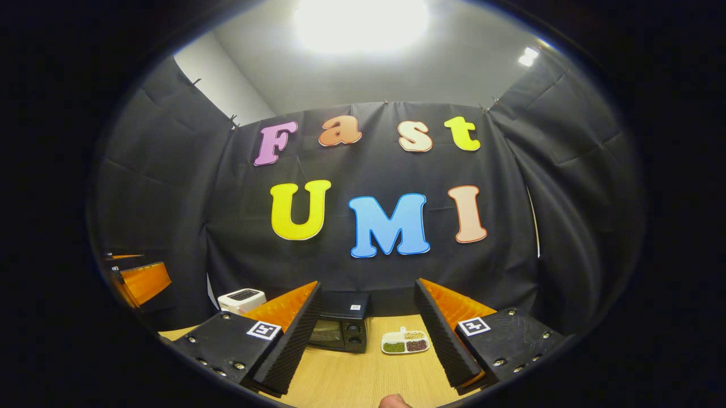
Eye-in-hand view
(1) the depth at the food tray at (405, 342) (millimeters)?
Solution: Roughly 438 millimeters
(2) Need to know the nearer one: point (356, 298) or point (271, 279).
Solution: Point (356, 298)
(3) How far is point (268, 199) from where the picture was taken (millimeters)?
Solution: Roughly 820 millimeters
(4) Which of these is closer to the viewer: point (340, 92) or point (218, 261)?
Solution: Point (218, 261)
